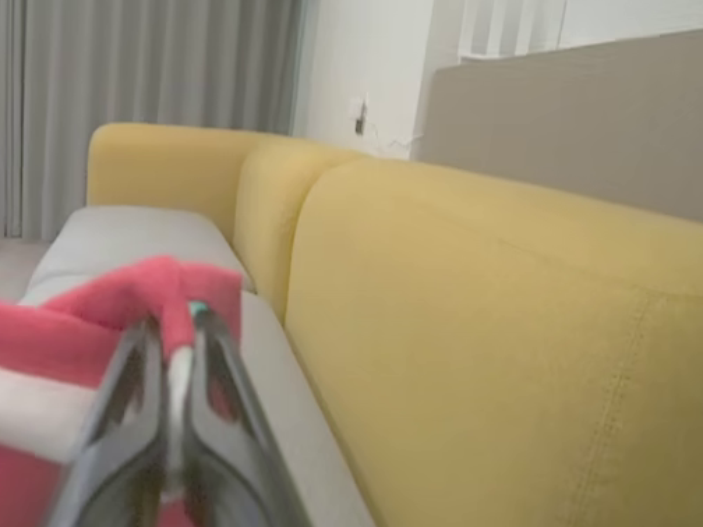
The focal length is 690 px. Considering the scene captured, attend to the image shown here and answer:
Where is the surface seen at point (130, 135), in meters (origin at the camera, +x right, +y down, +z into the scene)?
(-0.907, -0.538, 2.764)

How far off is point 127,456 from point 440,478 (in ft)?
2.219

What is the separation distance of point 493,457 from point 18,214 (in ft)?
11.247

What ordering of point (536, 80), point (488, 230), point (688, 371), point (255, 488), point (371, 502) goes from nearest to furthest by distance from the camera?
point (255, 488) → point (688, 371) → point (488, 230) → point (371, 502) → point (536, 80)

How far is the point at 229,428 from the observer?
76mm

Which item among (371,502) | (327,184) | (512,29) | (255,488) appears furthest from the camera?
(512,29)

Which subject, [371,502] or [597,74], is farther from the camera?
[597,74]

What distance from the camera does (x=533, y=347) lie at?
23.87 inches

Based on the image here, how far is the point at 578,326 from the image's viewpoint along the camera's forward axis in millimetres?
577

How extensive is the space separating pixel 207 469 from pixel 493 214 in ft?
2.513

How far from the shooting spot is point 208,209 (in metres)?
2.775

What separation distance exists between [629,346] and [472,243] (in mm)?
258

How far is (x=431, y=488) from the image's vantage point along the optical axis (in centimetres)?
72.5

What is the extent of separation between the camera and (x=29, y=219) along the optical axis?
3468 mm

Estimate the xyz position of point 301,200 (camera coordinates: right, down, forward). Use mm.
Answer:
(-118, -150, 1655)

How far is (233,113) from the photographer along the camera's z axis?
3.656 metres

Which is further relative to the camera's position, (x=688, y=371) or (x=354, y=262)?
(x=354, y=262)

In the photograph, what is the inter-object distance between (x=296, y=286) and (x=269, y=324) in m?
0.174

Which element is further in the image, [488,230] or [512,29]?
[512,29]

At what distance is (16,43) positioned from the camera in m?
3.270

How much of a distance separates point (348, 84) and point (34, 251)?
176.4 centimetres

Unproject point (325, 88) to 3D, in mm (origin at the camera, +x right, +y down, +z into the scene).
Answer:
(-112, -718, 2913)

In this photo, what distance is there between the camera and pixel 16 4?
323.7 centimetres
